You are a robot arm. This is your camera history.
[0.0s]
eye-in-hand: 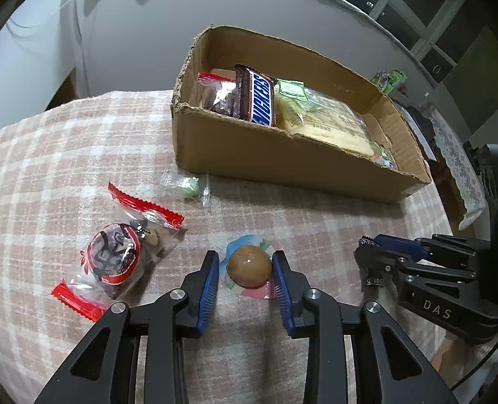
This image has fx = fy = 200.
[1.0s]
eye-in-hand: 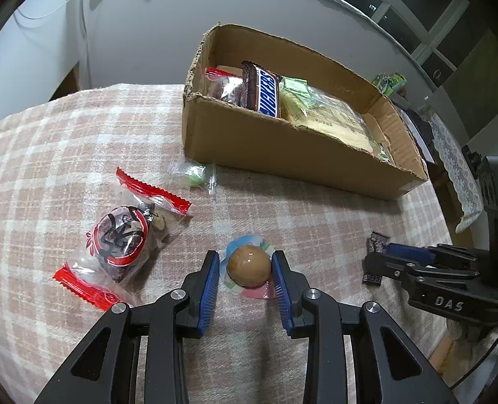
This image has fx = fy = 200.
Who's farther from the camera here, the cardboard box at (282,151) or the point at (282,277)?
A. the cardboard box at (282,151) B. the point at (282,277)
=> A. the cardboard box at (282,151)
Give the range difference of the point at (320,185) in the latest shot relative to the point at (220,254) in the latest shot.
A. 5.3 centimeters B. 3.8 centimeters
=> A. 5.3 centimeters
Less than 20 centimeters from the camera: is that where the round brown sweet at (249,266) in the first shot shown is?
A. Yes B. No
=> A. Yes
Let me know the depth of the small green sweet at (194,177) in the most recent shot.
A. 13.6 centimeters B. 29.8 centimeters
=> A. 13.6 centimeters
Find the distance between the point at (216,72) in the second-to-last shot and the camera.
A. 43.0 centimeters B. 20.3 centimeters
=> B. 20.3 centimeters
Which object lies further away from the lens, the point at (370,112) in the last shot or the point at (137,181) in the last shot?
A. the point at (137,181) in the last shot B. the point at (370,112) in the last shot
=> B. the point at (370,112) in the last shot
